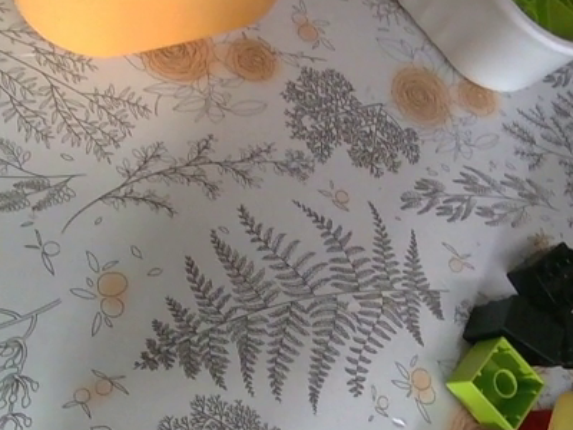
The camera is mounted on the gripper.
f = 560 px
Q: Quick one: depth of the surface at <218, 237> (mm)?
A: 266mm
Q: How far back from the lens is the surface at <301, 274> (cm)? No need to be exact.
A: 27cm
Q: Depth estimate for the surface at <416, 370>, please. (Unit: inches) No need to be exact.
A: 11in
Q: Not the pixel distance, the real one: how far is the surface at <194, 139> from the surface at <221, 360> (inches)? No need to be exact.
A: 4in
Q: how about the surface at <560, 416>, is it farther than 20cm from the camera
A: No
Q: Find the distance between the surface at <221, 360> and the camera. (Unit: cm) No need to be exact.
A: 25cm
